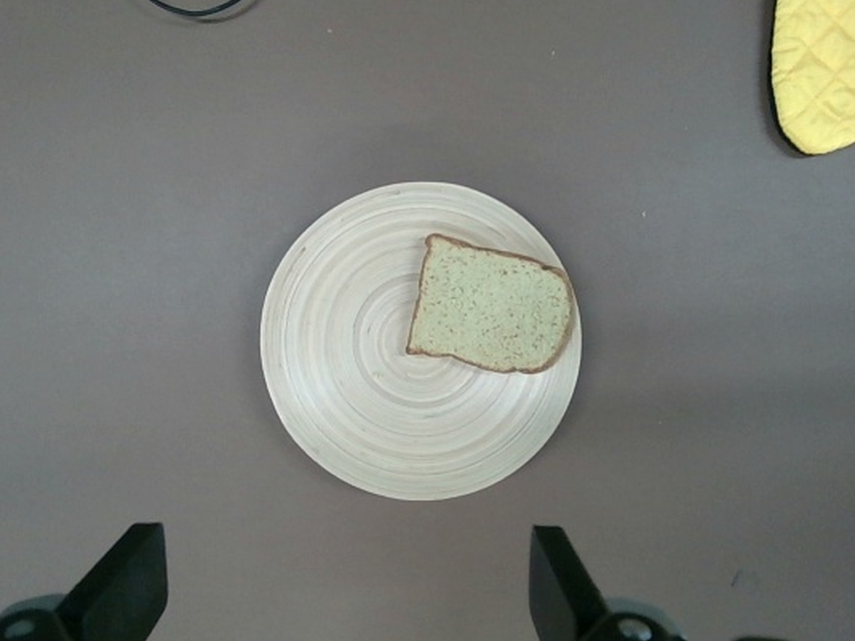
- I need to center on the bread. Shift left or right?
- right
- find the forward offset of the plate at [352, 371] from the fingertips along the gripper's pointing direction
- about 17.5 inches
- Where is the bread vertically relative to where my hand is pointing, in the wrist camera image?
- 1.8 inches up
- Tell me whether the jaws would still fall short of the bread once pushed 10 inches along their axis.
- yes
